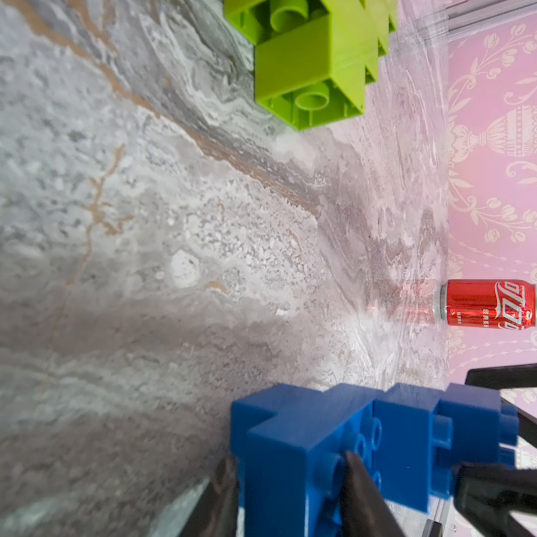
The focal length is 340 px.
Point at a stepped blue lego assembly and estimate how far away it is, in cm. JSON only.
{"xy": [412, 431], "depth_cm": 11.3}
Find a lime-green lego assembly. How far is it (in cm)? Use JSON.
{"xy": [318, 29], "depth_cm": 11.0}
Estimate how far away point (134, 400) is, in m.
0.09
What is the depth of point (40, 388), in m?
0.07
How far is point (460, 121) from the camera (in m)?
0.63
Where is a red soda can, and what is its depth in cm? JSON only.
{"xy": [482, 303], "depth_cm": 46.8}
